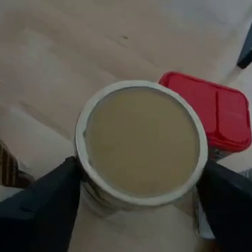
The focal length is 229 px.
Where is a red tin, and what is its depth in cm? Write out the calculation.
Location: (213, 119)
Endpoints: (192, 76), (248, 147)
Span in pixels = √((248 - 192)² + (147 - 76)²) = 90 px
Actual span ≈ 6.0 cm
Distance from the camera = focal length · actual span / span in pixels = 229 · 6.0 / 90 = 15.3 cm
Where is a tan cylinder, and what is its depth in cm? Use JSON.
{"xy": [141, 143], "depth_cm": 9.5}
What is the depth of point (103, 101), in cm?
10.0
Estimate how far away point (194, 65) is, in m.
0.279
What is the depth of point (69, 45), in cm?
25.4
